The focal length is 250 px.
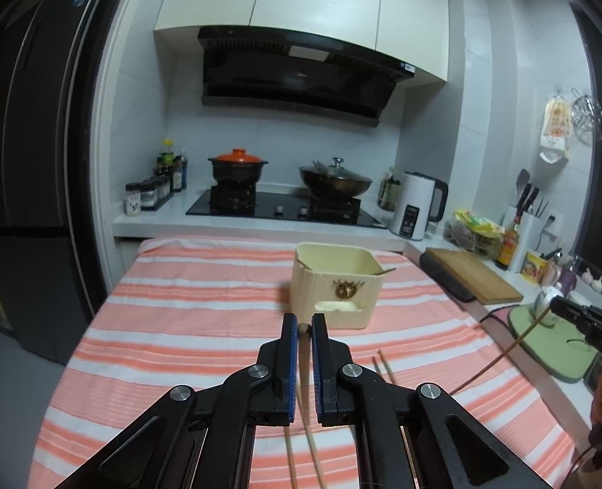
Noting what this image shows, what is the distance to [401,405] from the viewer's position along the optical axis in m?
0.058

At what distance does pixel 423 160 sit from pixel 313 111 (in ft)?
2.010

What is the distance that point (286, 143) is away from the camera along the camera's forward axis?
4.064 feet

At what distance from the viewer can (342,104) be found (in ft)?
3.612

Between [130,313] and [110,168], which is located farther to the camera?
[110,168]

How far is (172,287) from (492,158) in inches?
50.70

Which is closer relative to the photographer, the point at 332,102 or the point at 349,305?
the point at 349,305

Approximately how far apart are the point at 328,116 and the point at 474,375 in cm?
128.1

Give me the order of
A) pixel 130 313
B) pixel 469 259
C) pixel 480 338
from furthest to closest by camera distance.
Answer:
pixel 469 259
pixel 480 338
pixel 130 313

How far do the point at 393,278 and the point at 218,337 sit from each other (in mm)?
514

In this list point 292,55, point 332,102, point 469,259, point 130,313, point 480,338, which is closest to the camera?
point 130,313

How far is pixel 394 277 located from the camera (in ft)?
2.302

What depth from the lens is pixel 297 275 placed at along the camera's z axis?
0.463 meters

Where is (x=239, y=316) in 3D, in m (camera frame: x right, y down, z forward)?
(-0.118, 0.138, 0.464)

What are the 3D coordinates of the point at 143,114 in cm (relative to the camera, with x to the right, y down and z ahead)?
(-62.5, -52.9, 76.9)

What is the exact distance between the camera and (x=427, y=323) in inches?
20.02

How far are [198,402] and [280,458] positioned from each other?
0.868 ft

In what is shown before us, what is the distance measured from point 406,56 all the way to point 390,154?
0.627 meters

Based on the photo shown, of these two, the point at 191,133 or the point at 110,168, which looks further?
the point at 191,133

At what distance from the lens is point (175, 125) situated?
108.2cm

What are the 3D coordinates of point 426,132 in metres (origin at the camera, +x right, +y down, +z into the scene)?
(0.619, -0.566, 1.059)

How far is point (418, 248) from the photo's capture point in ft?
2.656

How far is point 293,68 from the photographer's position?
36.22 inches
